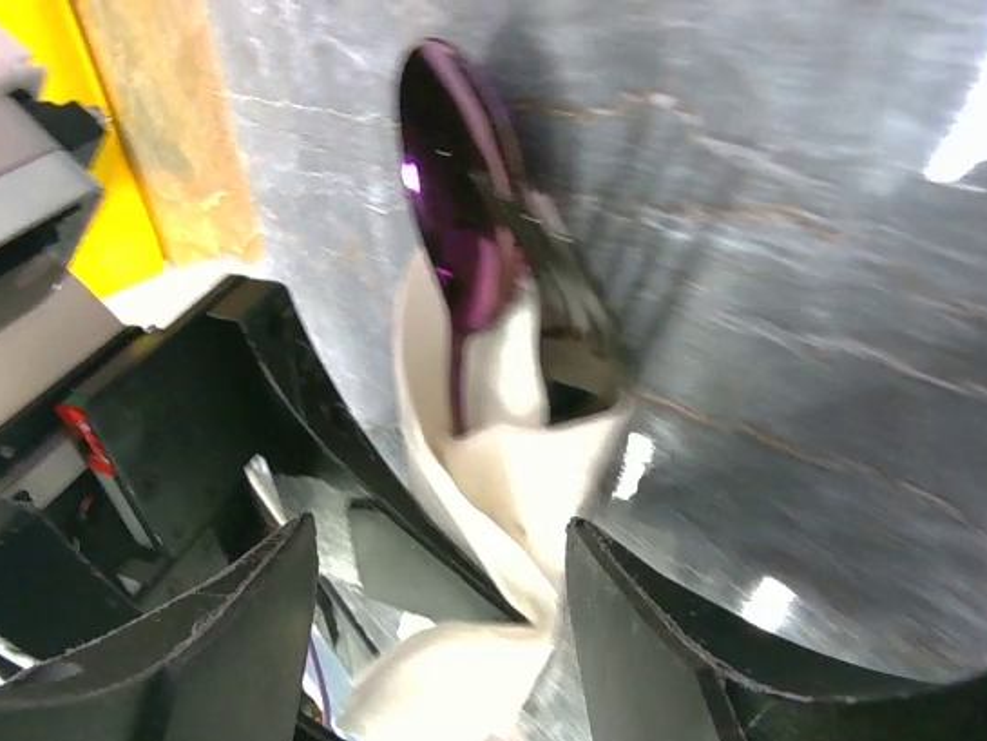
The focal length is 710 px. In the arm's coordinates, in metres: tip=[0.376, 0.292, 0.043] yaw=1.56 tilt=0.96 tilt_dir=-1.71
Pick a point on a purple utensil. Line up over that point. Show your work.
Purple utensil: pixel (457, 216)
Going straight down, the gripper lands at: (536, 481)
Offset right in the image ≈ -0.023 m
Offset up in the image ≈ 0.057 m
Image right, in the arm's axes = (cos(yaw), sin(yaw)) = (cos(1.56), sin(1.56)) = (0.011, 1.000)
Image up, in the arm's axes = (-sin(yaw), cos(yaw)) = (-1.000, 0.011)
Move = offset right * image right + offset up * image up = -0.023 * (0.011, 1.000) + 0.057 * (-1.000, 0.011) = (-0.057, -0.022) m
New position = tip + move = (0.376, 0.292) + (-0.057, -0.022) = (0.319, 0.270) m
Length of the move = sqrt((-0.057)^2 + (-0.022)^2) = 0.061 m
Lined up already (within 0.02 m)? 0.061 >= 0.02, so no
